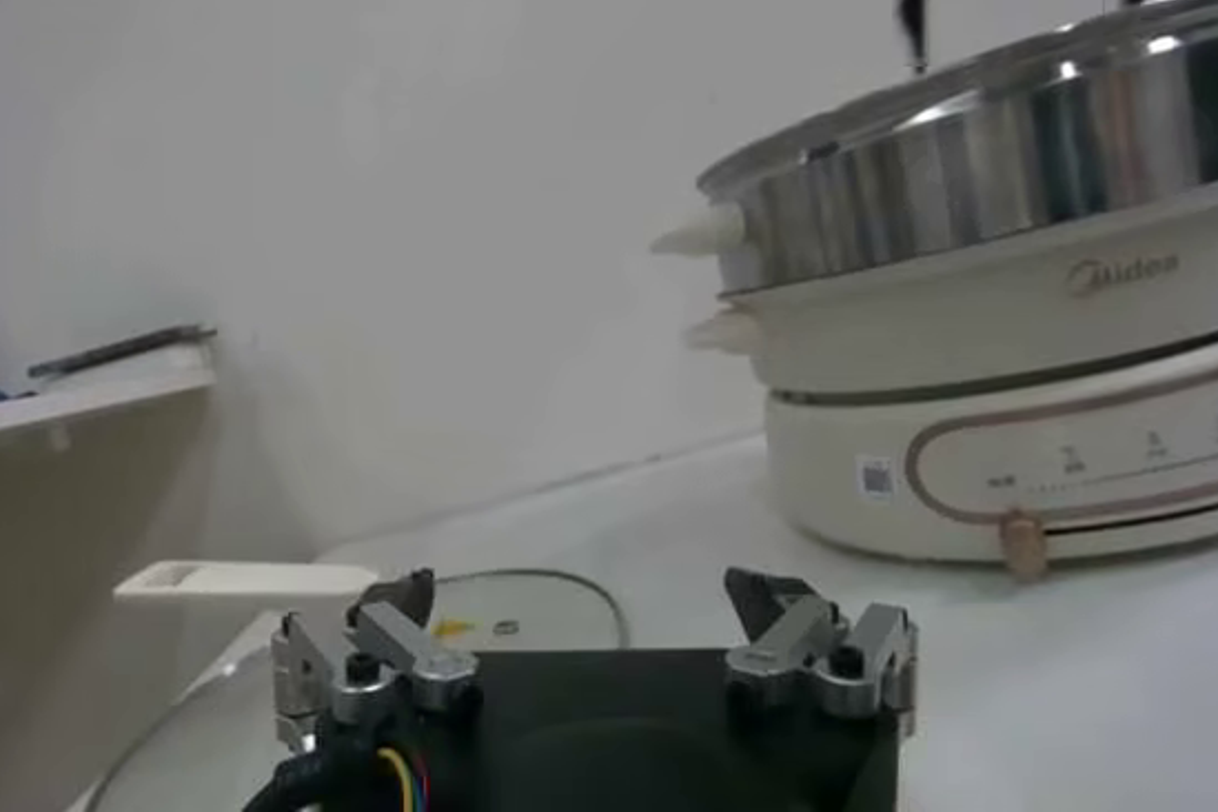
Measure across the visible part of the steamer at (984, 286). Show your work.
Real size: about 21.3 cm
Opposite edges: (938, 72), (1045, 564)
Apparent size = sqrt((1045 - 938)^2 + (564 - 72)^2) = 504 px
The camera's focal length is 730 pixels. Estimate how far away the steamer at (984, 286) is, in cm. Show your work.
Depth = focal length * real size / apparent size = 730 * 21.3 / 504 = 30.9 cm
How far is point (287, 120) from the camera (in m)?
0.738
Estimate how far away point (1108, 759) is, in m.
0.222
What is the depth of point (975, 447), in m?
0.318
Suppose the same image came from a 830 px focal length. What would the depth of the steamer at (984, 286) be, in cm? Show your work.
Depth = focal length * real size / apparent size = 830 * 21.3 / 504 = 35.1 cm
